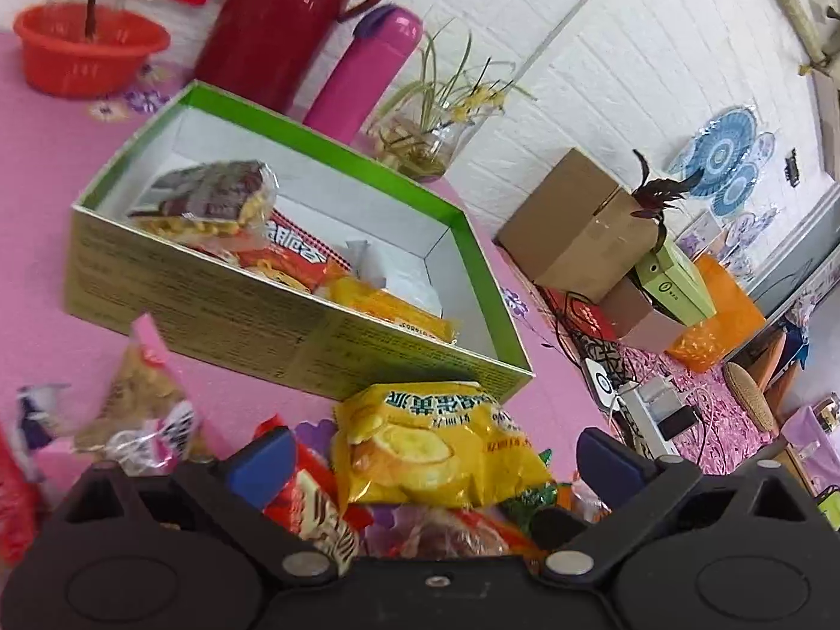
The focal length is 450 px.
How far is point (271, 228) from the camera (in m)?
0.285
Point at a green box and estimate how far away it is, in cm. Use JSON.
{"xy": [669, 277], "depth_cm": 90.2}
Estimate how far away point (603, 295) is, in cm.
96.3
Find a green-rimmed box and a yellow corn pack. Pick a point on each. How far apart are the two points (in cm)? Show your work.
Green-rimmed box: at (215, 312), depth ≈ 19.5 cm
Yellow corn pack: at (419, 442), depth ≈ 20.6 cm
Difference across the image ≈ 11.5 cm
Depth difference = 20.6 - 19.5 = 1.1 cm
Total distance = √(difference across the image² + depth difference²) = √(11.5² + 1.1²) = 11.6 cm
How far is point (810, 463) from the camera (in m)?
1.861
